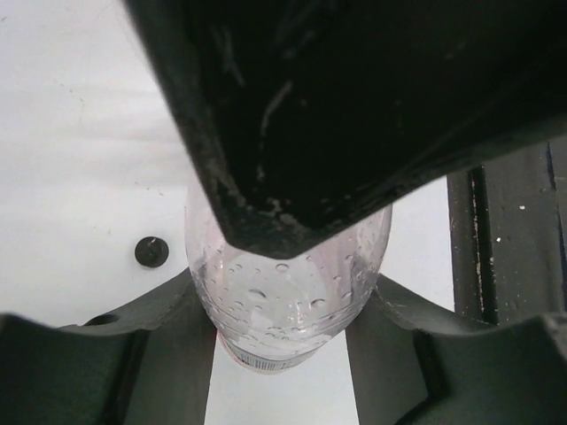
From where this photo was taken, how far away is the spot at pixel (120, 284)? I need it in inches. About 13.2 inches from the camera.
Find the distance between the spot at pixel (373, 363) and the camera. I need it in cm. Looks like 9.3 centimetres.
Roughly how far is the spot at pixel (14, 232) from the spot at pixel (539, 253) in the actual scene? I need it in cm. Somewhere around 51.4 centimetres.
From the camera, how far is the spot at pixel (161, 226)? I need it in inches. Around 13.6 inches.
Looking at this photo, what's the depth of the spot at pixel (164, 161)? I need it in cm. That's 36.2 centimetres.
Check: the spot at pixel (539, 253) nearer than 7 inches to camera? no
